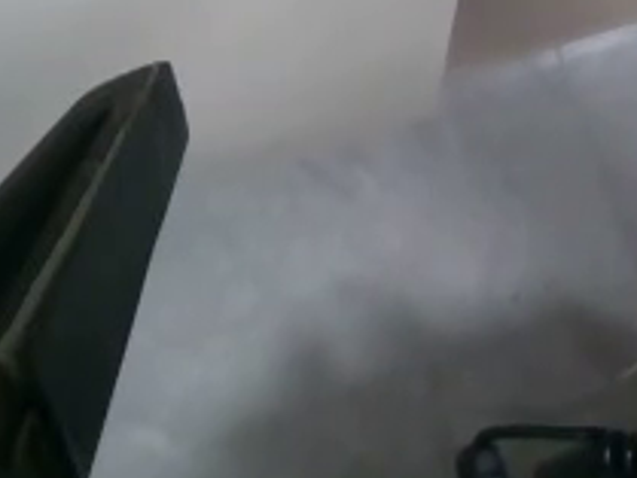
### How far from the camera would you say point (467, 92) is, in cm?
75

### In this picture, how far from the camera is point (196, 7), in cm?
35

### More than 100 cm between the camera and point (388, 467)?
no

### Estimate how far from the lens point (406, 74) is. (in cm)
53

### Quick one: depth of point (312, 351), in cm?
72

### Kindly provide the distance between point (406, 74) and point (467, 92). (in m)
0.23

